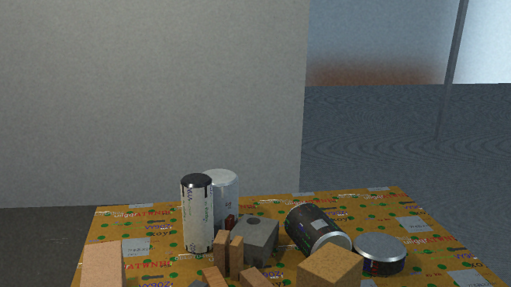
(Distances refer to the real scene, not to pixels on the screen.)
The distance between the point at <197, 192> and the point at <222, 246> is 96 mm.
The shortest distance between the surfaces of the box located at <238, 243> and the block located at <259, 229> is 18 mm.
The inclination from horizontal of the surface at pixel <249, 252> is 90°.
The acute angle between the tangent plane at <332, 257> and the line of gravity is 90°.
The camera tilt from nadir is 70°.
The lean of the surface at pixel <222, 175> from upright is 90°.
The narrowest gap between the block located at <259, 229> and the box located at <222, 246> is 6 mm.
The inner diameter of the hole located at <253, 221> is 25 mm.
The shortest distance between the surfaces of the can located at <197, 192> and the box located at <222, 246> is 33 mm.
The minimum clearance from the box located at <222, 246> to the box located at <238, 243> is 9 mm.
